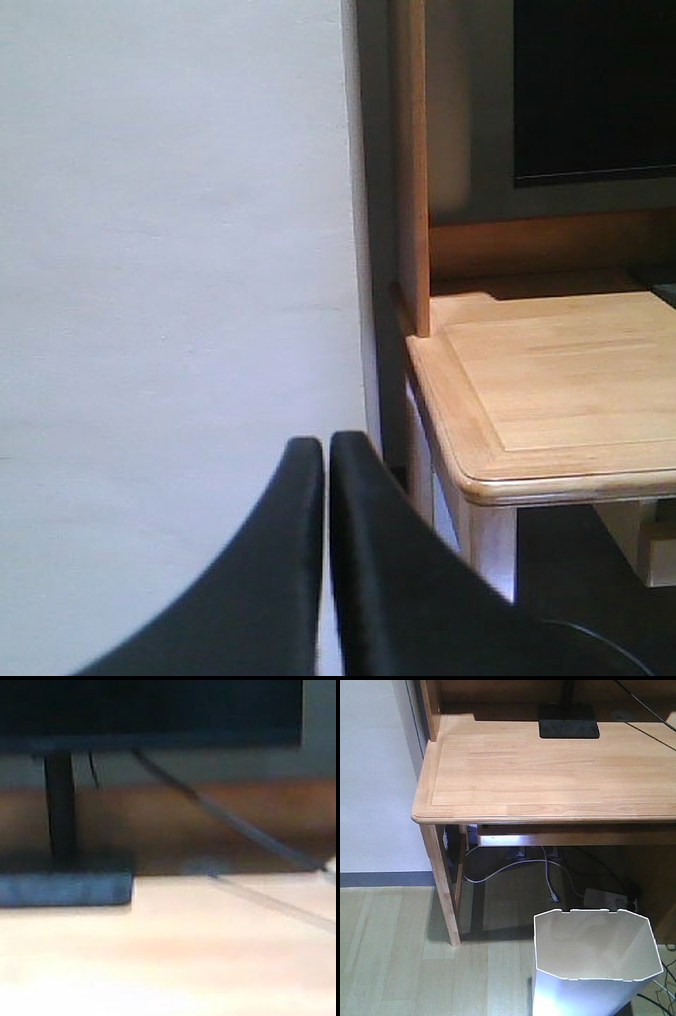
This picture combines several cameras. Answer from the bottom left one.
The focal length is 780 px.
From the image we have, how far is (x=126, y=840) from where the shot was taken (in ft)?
3.333

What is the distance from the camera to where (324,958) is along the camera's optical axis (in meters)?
0.711

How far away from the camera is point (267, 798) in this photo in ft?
3.377

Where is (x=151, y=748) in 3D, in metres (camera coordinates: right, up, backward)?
(-0.017, 0.107, -0.856)

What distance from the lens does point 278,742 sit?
856mm

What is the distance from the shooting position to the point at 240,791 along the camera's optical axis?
1.027 m

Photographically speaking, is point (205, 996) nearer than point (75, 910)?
Yes

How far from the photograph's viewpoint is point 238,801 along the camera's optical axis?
1.028 metres

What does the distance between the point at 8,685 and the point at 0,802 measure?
0.209m

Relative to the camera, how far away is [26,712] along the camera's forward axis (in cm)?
83.7

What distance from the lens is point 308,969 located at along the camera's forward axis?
0.690 meters

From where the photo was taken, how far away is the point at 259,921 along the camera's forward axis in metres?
0.791

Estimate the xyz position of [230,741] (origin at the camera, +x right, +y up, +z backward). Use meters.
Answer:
(0.068, 0.115, -0.855)

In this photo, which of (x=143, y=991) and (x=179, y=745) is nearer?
(x=143, y=991)

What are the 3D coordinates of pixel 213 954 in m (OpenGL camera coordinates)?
(0.043, -0.100, -0.720)

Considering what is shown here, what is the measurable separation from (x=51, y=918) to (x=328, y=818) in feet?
1.384

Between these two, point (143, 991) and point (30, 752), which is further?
point (30, 752)

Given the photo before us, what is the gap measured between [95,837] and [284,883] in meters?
0.257

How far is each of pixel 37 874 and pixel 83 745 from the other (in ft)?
0.541

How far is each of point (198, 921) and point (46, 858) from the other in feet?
0.856

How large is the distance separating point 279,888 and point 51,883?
0.259 metres
